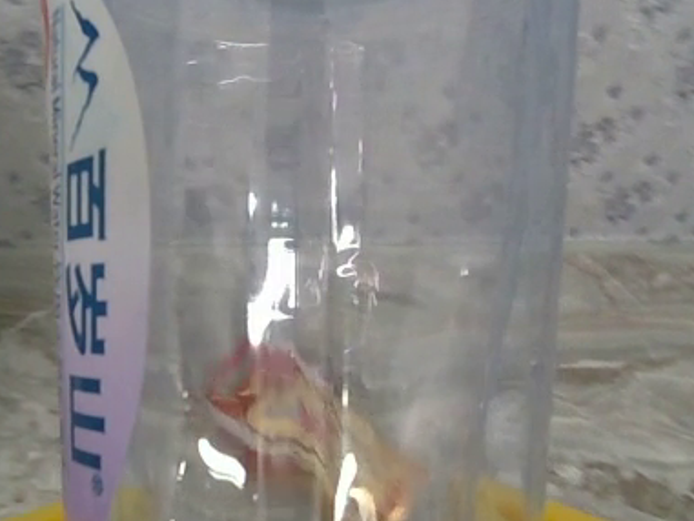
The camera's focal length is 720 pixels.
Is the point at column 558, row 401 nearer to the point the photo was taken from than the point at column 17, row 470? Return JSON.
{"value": false}
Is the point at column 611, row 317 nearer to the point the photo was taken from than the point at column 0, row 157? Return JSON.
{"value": false}
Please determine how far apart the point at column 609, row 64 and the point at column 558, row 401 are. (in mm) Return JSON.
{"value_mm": 238}
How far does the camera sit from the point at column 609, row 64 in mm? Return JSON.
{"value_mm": 509}
